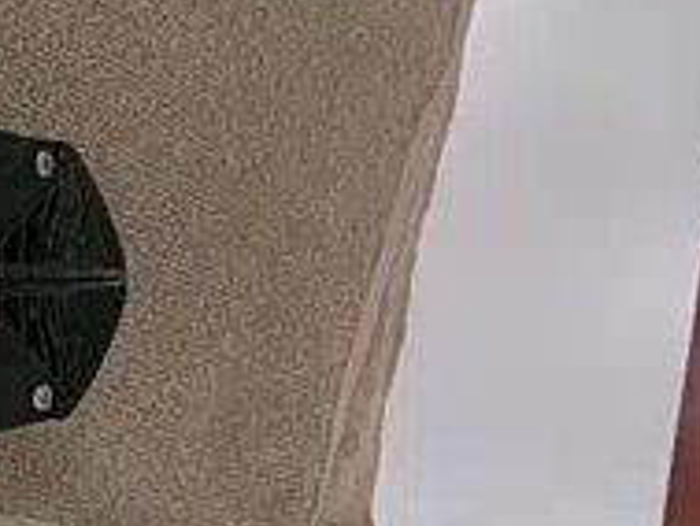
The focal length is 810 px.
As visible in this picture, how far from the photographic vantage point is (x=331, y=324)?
25.8 cm

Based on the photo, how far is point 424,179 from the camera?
28.8 centimetres

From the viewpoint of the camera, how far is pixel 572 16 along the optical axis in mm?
358

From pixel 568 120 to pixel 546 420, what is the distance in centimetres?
13.4

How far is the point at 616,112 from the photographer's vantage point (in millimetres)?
385

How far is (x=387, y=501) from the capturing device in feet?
0.918

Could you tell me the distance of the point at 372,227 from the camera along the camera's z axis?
10.63 inches

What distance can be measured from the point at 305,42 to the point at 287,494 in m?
0.140

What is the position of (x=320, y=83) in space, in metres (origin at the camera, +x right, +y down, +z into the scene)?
(-0.009, -0.057, 0.258)

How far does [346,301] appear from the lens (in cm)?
26.2

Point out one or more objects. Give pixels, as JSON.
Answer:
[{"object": "towel", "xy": [209, 112]}]

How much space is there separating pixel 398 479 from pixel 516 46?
0.181 m

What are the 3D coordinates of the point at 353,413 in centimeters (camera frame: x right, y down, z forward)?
(0.1, 4.9, 26.4)

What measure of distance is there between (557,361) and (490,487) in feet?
0.218

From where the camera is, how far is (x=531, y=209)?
33.9cm
